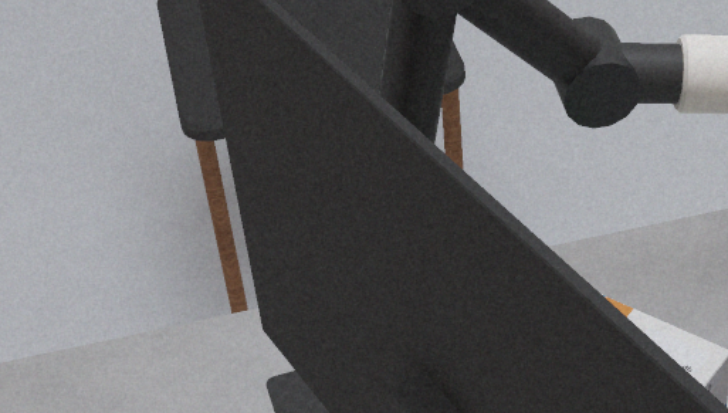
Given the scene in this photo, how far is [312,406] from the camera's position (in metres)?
1.22

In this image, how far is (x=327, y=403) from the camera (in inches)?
42.12

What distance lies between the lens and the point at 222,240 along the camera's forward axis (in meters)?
2.27

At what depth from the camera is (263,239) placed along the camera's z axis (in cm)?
104.3

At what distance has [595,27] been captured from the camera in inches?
46.00

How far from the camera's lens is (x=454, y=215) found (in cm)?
72.4

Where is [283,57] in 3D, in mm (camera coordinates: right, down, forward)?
(-48, -88, 852)

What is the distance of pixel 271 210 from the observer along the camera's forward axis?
99.6 cm

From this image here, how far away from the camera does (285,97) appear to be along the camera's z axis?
0.88 metres

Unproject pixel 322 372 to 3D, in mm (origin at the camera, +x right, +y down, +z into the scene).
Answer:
(-30, 121, 1046)

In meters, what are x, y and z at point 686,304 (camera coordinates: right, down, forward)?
(0.285, 0.087, 1.267)

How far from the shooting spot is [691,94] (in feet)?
3.76
